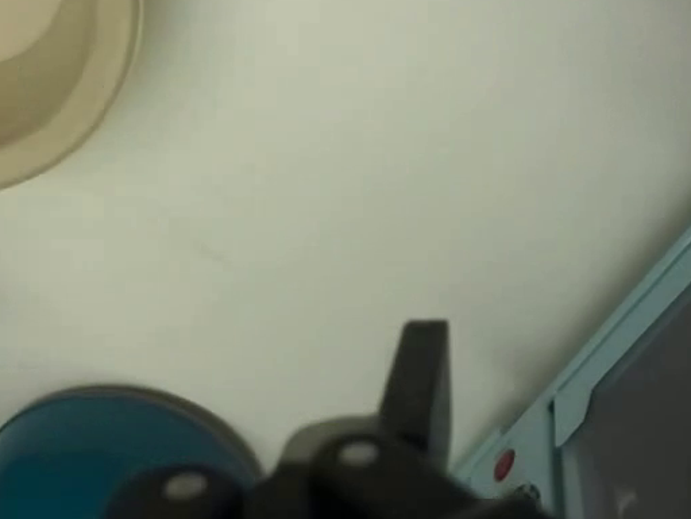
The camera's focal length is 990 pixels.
distance from camera to the spot at 641,58 = 337 mm
distance from camera to the spot at 50,180 = 392 mm
distance from camera to the spot at 119,42 = 320 mm
